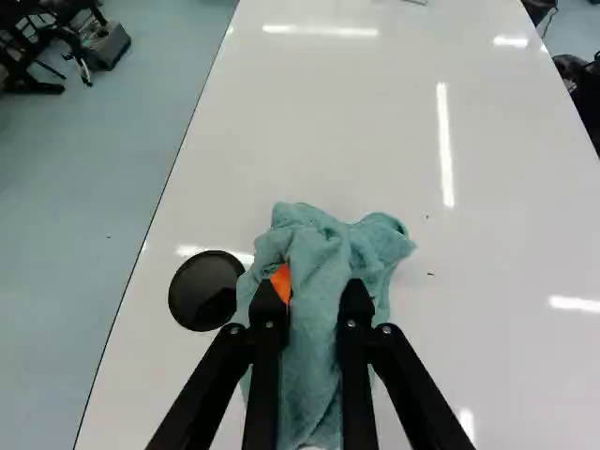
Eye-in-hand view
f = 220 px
less depth (the surface at (168,162) vs the surface at (205,70)) = surface at (168,162)
depth reading for the surface at (146,417) (m) = 0.20
the surface at (143,130) camera distance (m) = 1.38
depth of the surface at (515,371) (m) = 0.21
the surface at (552,94) depth (from camera) (m) = 0.35
range the surface at (552,94) to the surface at (445,180) (m) = 0.27
